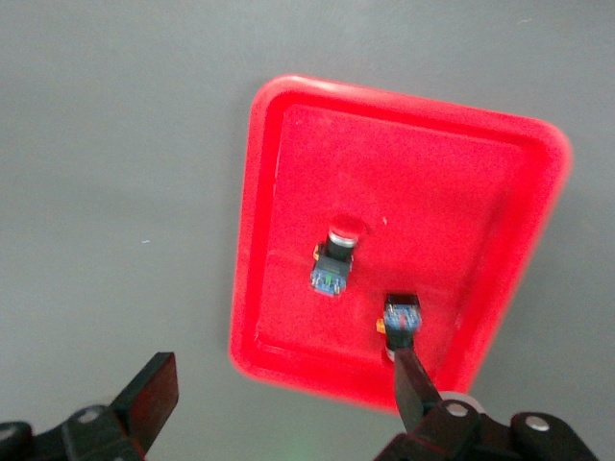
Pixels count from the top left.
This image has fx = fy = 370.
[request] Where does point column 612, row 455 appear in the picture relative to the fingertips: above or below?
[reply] below
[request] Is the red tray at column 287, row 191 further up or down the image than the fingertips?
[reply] up
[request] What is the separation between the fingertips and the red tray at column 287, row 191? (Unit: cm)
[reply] 23.1
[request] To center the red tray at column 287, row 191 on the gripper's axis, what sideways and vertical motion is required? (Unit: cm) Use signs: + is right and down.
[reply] (-1.3, -8.6)
